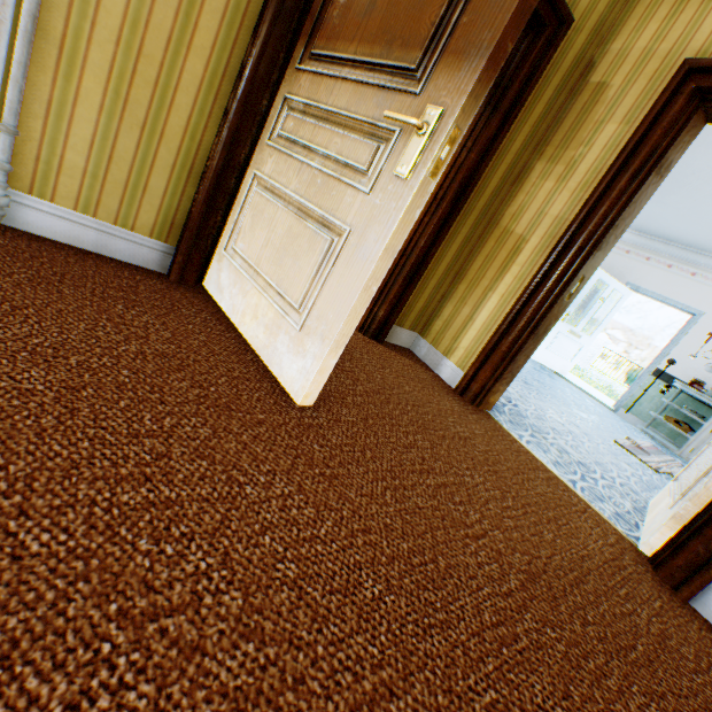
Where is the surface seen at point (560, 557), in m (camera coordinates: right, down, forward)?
(0.86, 0.84, 1.54)

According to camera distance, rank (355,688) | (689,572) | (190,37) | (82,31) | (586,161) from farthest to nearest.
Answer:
1. (586,161)
2. (689,572)
3. (190,37)
4. (82,31)
5. (355,688)

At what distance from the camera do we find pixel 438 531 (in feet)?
4.21

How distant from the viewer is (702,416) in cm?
587

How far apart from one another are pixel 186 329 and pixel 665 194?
6.88 metres

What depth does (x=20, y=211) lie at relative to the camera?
5.34ft

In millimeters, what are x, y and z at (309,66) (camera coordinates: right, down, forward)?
(-219, -1363, 1719)

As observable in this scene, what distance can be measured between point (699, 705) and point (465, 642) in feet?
3.06

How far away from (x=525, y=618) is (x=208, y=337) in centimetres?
158

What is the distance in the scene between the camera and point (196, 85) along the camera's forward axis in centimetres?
169

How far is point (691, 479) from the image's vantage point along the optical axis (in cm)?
218

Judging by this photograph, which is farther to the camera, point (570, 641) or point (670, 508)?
point (670, 508)

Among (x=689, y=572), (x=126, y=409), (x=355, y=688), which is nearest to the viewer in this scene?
(x=355, y=688)

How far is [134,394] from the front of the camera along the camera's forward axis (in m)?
1.12

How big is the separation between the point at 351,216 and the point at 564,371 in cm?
807

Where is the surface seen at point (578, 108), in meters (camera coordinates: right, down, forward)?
(1.60, -1.78, 2.63)

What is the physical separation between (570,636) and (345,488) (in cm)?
84

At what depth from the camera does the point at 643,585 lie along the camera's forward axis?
5.56ft

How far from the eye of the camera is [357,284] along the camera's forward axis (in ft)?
4.56

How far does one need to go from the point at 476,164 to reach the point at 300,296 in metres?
1.84

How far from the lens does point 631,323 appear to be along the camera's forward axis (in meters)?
62.4

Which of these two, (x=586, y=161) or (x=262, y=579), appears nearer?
(x=262, y=579)
